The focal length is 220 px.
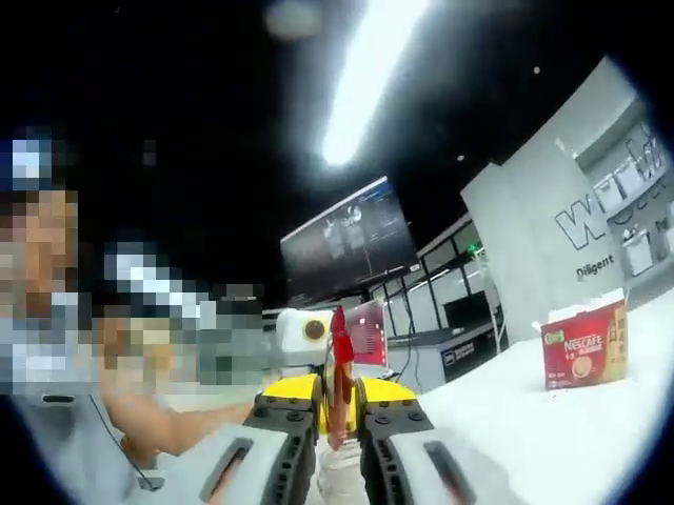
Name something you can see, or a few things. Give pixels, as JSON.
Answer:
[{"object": "red Nescafe box", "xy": [585, 345]}]

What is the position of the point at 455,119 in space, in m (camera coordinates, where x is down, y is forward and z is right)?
(-1.567, 1.627, 1.186)

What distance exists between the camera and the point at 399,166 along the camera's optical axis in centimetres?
232.1

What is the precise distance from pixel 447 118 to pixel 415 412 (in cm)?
248.3

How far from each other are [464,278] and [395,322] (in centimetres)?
203.1

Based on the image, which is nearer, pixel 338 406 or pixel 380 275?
pixel 338 406

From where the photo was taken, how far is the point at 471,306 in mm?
2968

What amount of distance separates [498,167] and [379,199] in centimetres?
250.3

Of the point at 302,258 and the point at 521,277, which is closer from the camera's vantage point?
the point at 302,258

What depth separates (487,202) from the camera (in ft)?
7.414

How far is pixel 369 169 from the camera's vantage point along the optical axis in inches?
92.92

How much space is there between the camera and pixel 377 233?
0.732 m

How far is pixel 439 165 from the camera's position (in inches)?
90.13

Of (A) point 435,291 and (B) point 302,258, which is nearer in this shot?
(B) point 302,258

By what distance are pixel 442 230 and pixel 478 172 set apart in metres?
1.632

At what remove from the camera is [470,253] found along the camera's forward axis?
3.428m

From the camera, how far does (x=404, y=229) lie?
67.2cm

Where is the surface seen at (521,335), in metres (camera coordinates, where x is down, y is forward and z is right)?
(0.712, 1.840, 2.100)
